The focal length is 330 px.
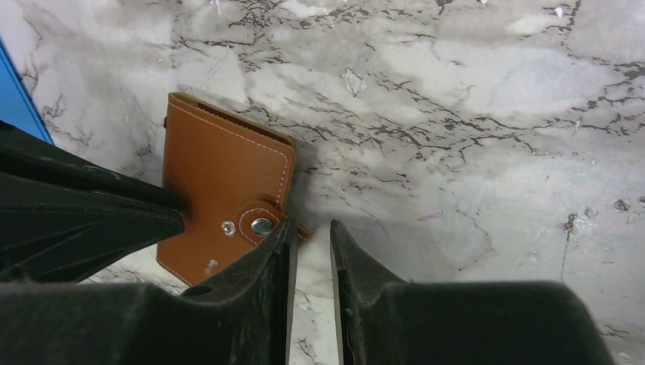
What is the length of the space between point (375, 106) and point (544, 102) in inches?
2.37

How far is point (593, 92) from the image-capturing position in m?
0.107

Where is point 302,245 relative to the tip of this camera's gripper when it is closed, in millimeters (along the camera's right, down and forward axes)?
(-6, 13, 22)

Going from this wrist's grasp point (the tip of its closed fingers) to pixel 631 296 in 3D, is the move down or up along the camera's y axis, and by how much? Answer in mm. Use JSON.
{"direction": "down", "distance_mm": 22}

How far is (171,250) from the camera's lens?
0.633 ft

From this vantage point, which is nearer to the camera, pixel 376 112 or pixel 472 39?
pixel 472 39

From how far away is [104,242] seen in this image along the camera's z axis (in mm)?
151

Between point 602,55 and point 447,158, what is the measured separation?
0.187 feet

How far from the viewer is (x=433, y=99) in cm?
12.7

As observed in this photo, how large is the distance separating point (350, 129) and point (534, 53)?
7.2 centimetres

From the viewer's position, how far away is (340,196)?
0.156m

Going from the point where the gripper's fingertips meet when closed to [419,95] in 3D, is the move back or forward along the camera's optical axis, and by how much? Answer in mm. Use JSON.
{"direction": "back", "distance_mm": 20}

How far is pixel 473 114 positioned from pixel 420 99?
20 mm

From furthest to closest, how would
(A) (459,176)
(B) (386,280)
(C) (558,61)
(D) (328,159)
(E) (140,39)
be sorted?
1. (E) (140,39)
2. (D) (328,159)
3. (A) (459,176)
4. (C) (558,61)
5. (B) (386,280)

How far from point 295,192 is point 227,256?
5.1 cm

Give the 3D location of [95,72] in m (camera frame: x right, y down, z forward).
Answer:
(-0.137, -0.067, 0.195)

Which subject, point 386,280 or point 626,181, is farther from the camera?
point 626,181

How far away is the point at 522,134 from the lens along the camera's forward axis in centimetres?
11.9

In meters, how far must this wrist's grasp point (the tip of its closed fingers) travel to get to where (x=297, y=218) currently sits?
0.022

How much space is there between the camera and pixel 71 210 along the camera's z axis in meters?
0.134

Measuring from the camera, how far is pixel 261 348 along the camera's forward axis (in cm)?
7.4

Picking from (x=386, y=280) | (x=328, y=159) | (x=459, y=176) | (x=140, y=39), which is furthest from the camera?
(x=140, y=39)

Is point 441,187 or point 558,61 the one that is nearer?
point 558,61

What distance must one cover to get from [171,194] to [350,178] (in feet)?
0.312

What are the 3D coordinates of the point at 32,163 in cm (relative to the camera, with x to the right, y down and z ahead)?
(-12.0, -0.8, 13.4)

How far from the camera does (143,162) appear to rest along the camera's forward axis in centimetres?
20.2

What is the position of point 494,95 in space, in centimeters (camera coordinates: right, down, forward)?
(6.2, -3.2, 11.9)
